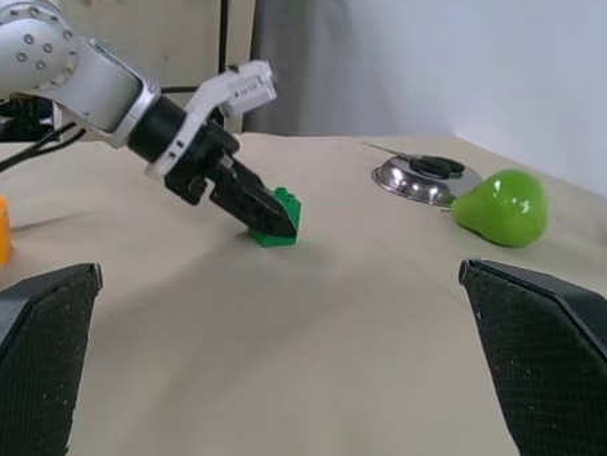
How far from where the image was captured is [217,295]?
36.4 cm

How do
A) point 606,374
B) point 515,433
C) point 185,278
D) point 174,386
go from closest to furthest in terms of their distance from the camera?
1. point 606,374
2. point 515,433
3. point 174,386
4. point 185,278

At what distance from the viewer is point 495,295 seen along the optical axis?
0.10 metres

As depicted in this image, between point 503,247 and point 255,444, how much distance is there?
34.9cm

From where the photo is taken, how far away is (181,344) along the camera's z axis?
0.31 m

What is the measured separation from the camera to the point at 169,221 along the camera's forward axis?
45.3cm

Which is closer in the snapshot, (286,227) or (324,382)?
(324,382)

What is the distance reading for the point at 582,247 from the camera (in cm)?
54.4

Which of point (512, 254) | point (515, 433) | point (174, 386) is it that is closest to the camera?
point (515, 433)

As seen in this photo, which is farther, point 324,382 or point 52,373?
point 324,382

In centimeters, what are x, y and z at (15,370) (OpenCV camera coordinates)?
(-3.7, 1.9, 6.5)

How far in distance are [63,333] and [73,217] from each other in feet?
1.26

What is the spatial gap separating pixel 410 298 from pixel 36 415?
34.9cm

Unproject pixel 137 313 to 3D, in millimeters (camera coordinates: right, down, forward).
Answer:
(-107, 55, 332)

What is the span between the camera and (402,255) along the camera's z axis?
18.32 inches

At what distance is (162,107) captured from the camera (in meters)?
0.37

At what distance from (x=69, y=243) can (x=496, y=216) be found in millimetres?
375

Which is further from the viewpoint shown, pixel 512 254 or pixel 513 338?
pixel 512 254

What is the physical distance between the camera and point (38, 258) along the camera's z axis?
370 millimetres

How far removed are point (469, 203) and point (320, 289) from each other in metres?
0.21

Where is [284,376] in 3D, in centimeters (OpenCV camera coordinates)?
(-1.1, 8.4, 29.8)

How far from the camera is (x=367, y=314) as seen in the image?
37.0 cm

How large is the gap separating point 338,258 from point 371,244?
0.158 feet
